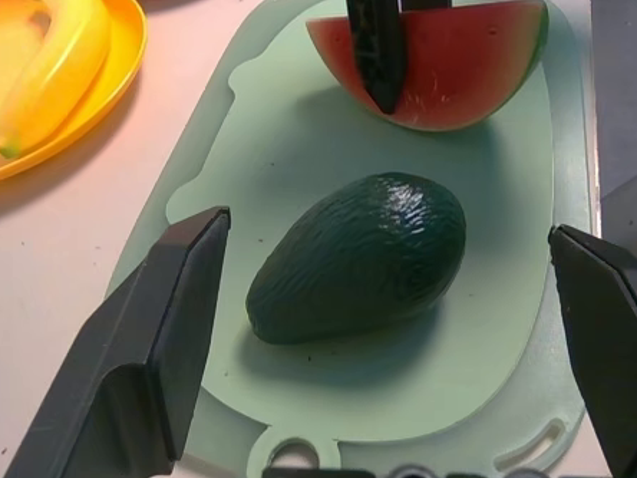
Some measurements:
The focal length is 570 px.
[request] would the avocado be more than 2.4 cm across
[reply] yes
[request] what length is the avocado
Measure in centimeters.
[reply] 8.5 cm
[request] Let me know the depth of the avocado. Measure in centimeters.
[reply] 19.4 cm
